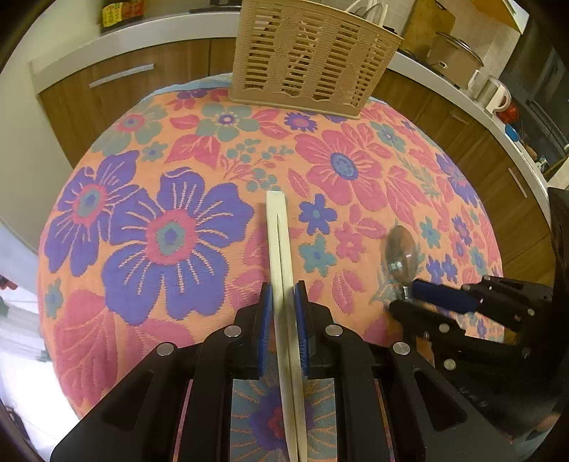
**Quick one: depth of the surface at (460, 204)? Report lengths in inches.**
9.6

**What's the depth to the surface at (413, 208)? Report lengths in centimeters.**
20.6

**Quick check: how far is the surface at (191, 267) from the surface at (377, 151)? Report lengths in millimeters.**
238

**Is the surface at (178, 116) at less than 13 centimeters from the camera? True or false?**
False

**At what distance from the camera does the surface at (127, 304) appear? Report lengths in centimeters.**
10.9

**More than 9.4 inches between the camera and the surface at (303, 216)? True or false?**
False

